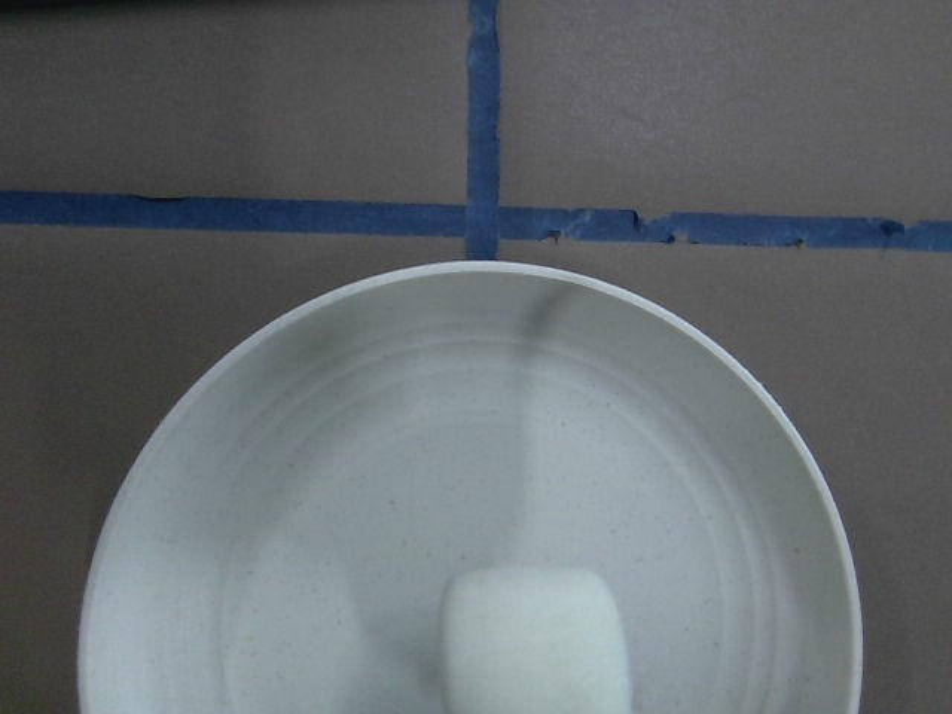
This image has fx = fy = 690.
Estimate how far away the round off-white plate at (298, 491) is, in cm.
18.6
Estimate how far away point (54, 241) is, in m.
0.205
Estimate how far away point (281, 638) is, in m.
0.201
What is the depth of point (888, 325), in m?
0.217
